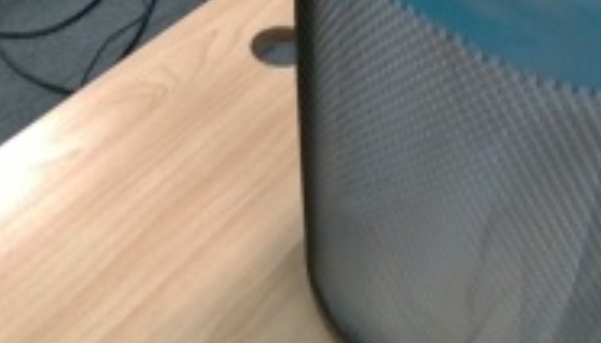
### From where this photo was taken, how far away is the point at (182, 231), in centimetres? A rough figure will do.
43 cm

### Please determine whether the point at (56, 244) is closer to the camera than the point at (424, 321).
no

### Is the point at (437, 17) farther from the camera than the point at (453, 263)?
no

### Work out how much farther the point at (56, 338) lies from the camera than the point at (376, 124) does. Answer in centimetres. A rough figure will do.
12 cm

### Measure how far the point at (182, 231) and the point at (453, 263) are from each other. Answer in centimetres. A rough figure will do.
20 cm

